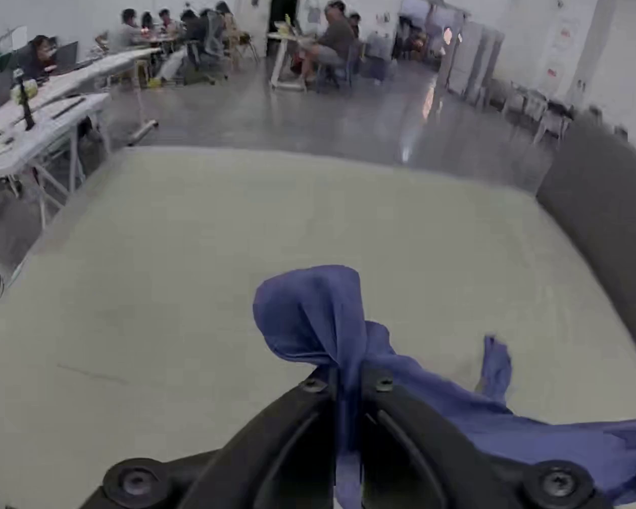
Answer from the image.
| the point at [381, 135] depth (m) | 2.92 |
| distant one of the point at [164, 393], the point at [493, 260] | point at [493, 260] |
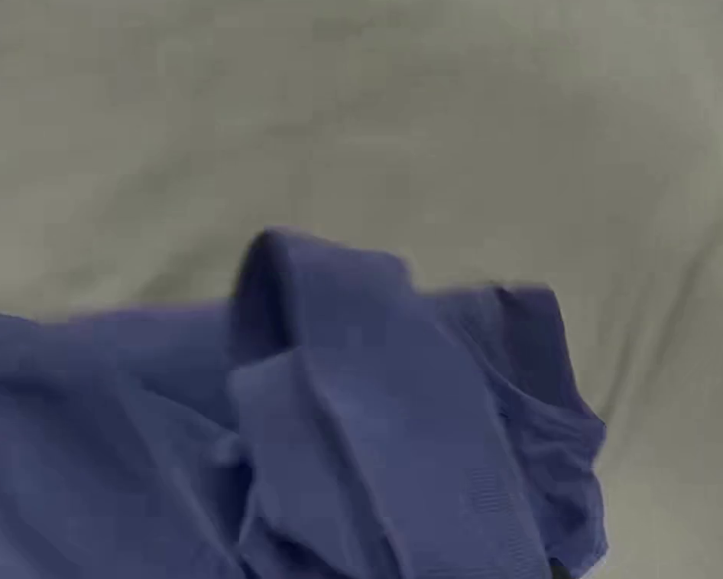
| the point at [718, 566] depth (m) | 0.15 |
| distant one of the point at [643, 18], the point at [235, 278] | point at [643, 18] |
